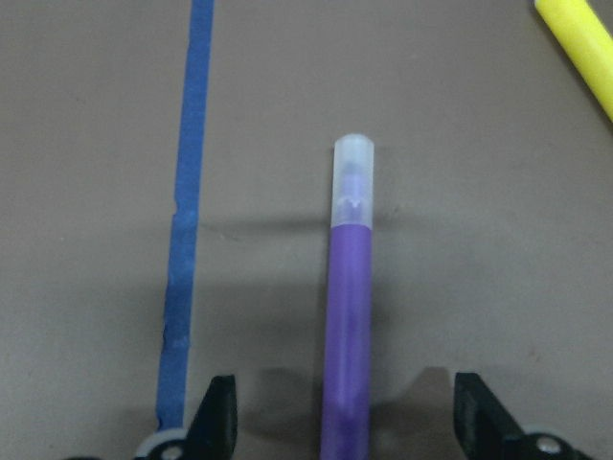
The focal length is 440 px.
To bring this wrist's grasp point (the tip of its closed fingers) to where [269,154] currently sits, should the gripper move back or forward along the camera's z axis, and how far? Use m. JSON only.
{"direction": "forward", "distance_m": 0.024}

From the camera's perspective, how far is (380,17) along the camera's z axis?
7.92 inches

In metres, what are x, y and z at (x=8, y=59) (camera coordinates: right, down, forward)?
(-0.133, -0.076, 0.196)

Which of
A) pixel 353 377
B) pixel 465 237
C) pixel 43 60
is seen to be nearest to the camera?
pixel 353 377

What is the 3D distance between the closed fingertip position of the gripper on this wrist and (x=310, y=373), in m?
0.013

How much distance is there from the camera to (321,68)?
0.638 feet

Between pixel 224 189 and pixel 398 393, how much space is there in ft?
0.337

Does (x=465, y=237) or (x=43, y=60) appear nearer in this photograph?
(x=465, y=237)

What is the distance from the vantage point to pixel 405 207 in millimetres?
178

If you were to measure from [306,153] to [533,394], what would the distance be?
12.5cm

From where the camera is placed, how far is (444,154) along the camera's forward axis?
0.603 ft

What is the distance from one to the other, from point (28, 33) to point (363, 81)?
0.153 metres

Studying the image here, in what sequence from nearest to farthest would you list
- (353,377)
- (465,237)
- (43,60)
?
(353,377) → (465,237) → (43,60)

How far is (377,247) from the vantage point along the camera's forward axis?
174 mm

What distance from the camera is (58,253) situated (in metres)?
0.173

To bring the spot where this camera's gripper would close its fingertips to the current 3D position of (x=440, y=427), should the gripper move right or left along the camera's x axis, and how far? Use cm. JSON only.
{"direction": "right", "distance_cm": 3.4}

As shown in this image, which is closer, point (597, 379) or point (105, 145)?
point (597, 379)

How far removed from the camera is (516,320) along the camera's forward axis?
0.167 metres

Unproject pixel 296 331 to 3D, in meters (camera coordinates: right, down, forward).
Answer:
(-0.005, 0.037, 0.166)

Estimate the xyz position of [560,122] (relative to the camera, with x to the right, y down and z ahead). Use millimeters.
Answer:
(107, -46, 188)

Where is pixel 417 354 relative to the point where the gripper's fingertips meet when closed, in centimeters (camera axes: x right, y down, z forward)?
(2.7, -1.2, 0.3)

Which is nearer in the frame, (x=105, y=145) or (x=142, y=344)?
(x=142, y=344)

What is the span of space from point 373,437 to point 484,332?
0.184 feet

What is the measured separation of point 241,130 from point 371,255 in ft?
0.246

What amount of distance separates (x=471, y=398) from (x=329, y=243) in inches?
2.89

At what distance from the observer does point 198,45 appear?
0.197 m

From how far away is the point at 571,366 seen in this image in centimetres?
16.2
